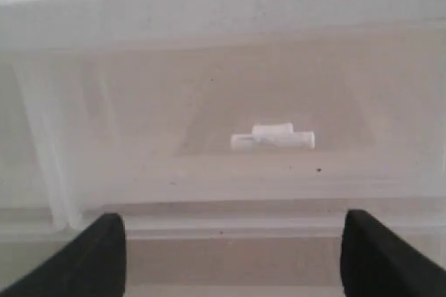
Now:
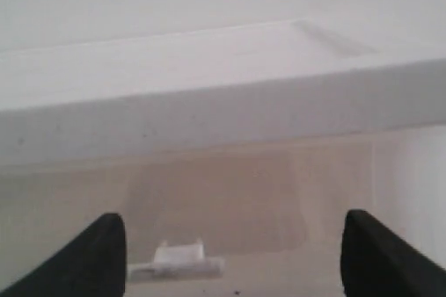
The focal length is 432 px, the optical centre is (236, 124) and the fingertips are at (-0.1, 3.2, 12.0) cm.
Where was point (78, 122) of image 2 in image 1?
[198, 3]
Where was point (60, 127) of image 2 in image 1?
[181, 7]
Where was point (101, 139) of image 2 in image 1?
[216, 19]
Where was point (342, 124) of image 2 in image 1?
[431, 11]
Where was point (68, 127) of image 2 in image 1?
[188, 7]
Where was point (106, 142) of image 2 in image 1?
[220, 22]
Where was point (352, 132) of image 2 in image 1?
[438, 19]
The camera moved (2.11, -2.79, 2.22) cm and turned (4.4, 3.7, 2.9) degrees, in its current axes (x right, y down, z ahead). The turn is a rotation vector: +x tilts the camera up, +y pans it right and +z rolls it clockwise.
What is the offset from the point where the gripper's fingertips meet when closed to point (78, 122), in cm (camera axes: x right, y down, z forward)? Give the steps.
Same point in image 1: (198, 3)
Lens distortion: small
With the camera's turn undone = (198, 3) rotated by (-4.4, -3.7, -2.9) degrees = (165, 40)
Parallax in x = 165 - 78 = 87 px
Pixels from centre = 165 - 236 = -71 px
Depth = (focal length * move right - pixels from centre * move ahead) / parallax = (432 * 2.11 - (-71) * 2.22) / 87 = (911.52 - (-157.62)) / 87 = 1069.14 / 87 = 12.3 cm
Right of the camera = (x - centre x) * depth / focal length = (78 - 236) * 12.3 / 432 = -4.5 cm
Down from the camera = (y - centre y) * depth / focal length = (122 - 124) * 12.3 / 432 = -0.1 cm
Offset = (right, down, depth) - fingertips = (-4.5, -0.1, 12.3) - (-0.1, 3.2, 12.0) = (-4.4, -3.3, 0.3) cm
If I closed now, would that point be between the fingertips? no
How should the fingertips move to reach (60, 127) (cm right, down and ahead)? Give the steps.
Same point in image 1: (181, 7)
Lens distortion: small
With the camera's turn undone = (181, 7) rotated by (-4.4, -3.7, -2.9) degrees = (149, 44)
Parallax in x = 149 - 60 = 89 px
Pixels from centre = 149 - 236 = -87 px
Depth = (focal length * move right - pixels from centre * move ahead) / parallax = (432 * 2.11 - (-87) * 2.22) / 89 = (911.52 - (-193.14)) / 89 = 1104.66 / 89 = 12.4 cm
Right of the camera = (x - centre x) * depth / focal length = (60 - 236) * 12.4 / 432 = -5.1 cm
Down from the camera = (y - centre y) * depth / focal length = (127 - 124) * 12.4 / 432 = 0.1 cm
Offset = (right, down, depth) - fingertips = (-5.1, 0.1, 12.4) - (-0.1, 3.2, 12.0) = (-5.0, -3.1, 0.4) cm
If I closed now, would that point be between the fingertips? no
